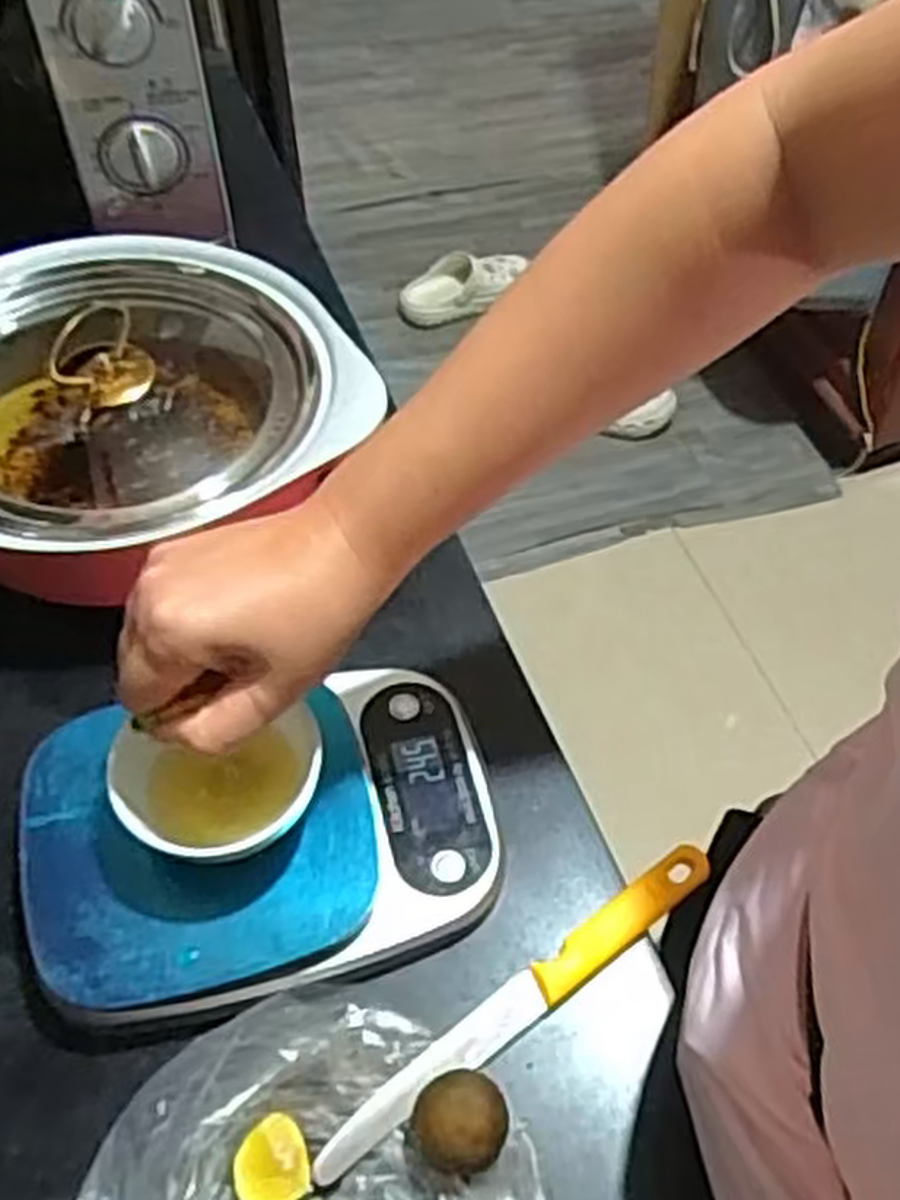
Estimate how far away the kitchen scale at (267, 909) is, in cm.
49.9
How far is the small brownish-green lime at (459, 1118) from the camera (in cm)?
43.0
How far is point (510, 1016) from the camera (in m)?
0.465
